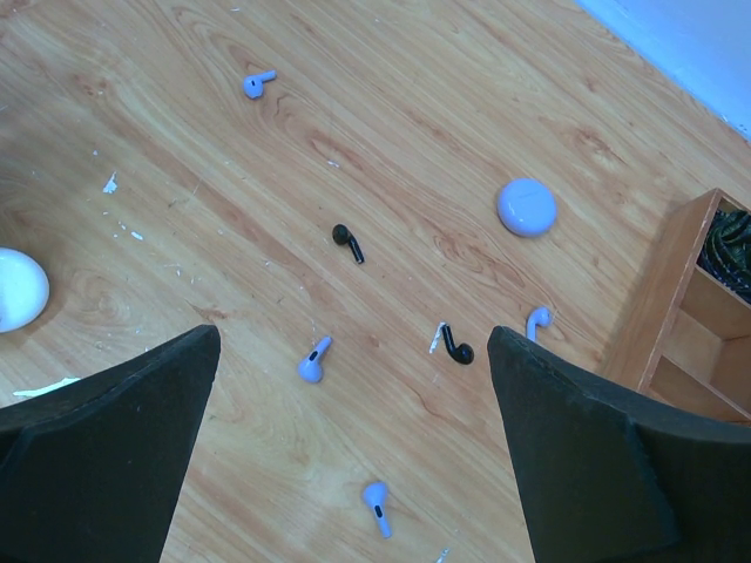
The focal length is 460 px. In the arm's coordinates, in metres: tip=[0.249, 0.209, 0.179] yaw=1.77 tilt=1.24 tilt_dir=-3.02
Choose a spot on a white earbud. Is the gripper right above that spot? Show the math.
White earbud: pixel (309, 368)
Where the gripper would land: (302, 395)
Gap right in the picture ≈ 0.003 m
Gap up in the picture ≈ 0.016 m
Picture right, in the arm's axes = (cos(yaw), sin(yaw)) = (cos(1.77), sin(1.77)) = (-0.198, 0.980)
Picture up, in the arm's axes = (-sin(yaw), cos(yaw)) = (-0.980, -0.198)
Move = gap right * picture right + gap up * picture up = 0.003 * (-0.198, 0.980) + 0.016 * (-0.980, -0.198) = (-0.016, 0.000) m
Target = tip + move = (0.249, 0.209) + (-0.016, 0.000) = (0.233, 0.209) m
Distance to move = sqrt((-0.016)^2 + 0.000^2) = 0.016 m
Lined up (within 0.02 m)? 0.016 < 0.02, so yes
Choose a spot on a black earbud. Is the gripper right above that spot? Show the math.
Black earbud: pixel (462, 352)
Where the gripper would land: (302, 395)
Gap right in the picture ≈ 0.113 m
Gap up in the picture ≈ 0.032 m
Picture right, in the arm's axes = (cos(yaw), sin(yaw)) = (cos(1.77), sin(1.77)) = (-0.198, 0.980)
Picture up, in the arm's axes = (-sin(yaw), cos(yaw)) = (-0.980, -0.198)
Move = gap right * picture right + gap up * picture up = 0.113 * (-0.198, 0.980) + 0.032 * (-0.980, -0.198) = (-0.054, 0.104) m
Target = tip + move = (0.249, 0.209) + (-0.054, 0.104) = (0.195, 0.313) m
Distance to move = sqrt((-0.054)^2 + 0.104^2) = 0.117 m
Lined up (within 0.02 m)? 0.117 >= 0.02, so no
